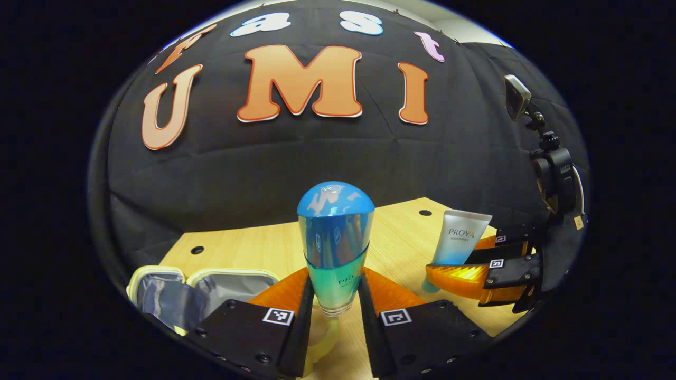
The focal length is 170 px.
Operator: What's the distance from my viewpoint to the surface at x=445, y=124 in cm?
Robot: It's about 52.6 cm away.
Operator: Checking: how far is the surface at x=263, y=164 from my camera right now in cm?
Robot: Roughly 47.5 cm from the viewpoint.
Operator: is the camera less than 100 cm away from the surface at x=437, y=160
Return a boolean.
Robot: True
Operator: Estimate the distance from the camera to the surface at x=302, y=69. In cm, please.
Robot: The surface at x=302, y=69 sits about 37.1 cm away.
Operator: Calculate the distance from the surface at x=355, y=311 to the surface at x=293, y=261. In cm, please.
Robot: Close to 22.2 cm.
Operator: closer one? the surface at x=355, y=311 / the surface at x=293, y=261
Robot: Should be the surface at x=355, y=311.
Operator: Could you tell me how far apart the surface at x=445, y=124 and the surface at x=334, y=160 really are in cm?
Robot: ~48.2 cm
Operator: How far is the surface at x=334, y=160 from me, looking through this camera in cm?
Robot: 54.5 cm.
